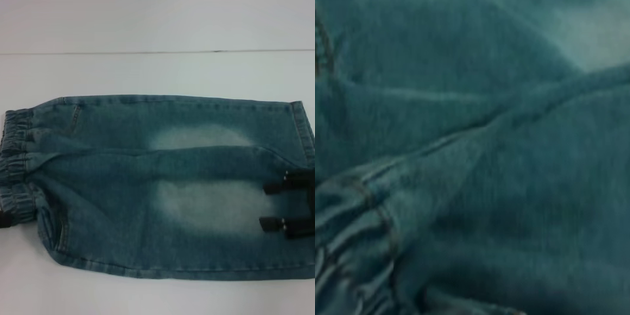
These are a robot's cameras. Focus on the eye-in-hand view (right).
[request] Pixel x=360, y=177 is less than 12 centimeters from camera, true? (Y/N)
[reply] N
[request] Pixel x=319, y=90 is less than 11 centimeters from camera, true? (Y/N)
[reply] N
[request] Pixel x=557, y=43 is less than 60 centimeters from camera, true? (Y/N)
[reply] Y
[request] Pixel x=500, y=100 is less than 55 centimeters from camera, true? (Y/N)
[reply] Y
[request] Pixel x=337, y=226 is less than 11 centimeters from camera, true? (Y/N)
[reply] N
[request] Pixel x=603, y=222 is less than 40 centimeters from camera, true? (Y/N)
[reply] Y
